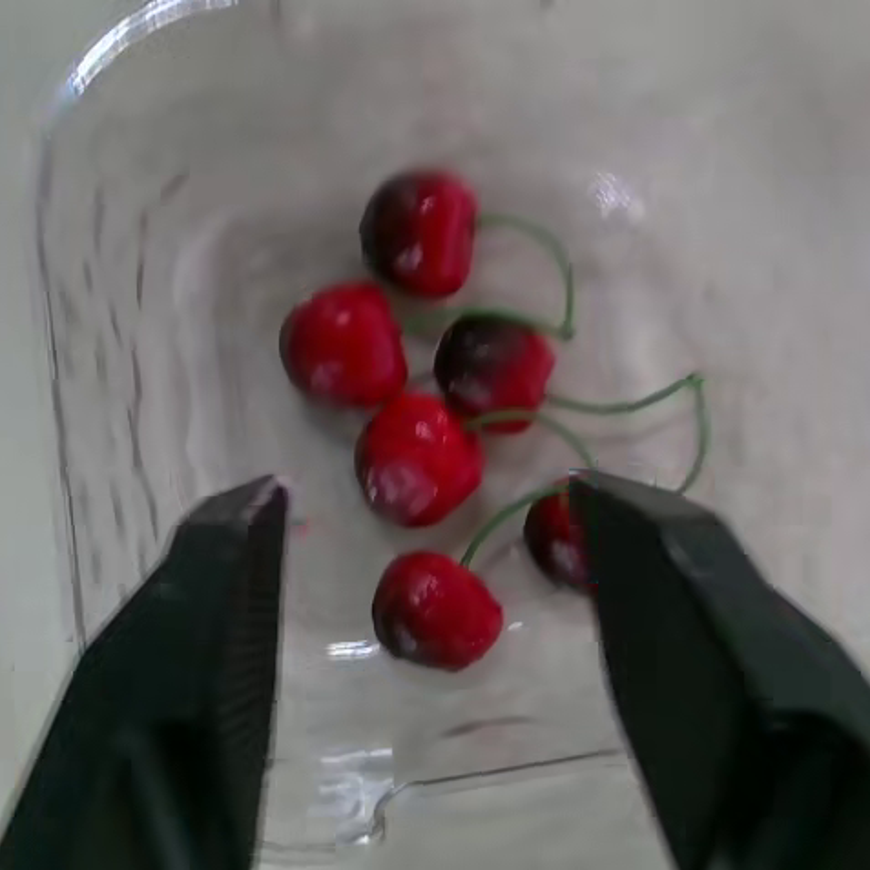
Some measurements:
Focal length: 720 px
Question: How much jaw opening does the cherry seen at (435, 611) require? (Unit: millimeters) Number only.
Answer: 32

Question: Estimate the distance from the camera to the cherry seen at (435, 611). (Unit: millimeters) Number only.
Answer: 171

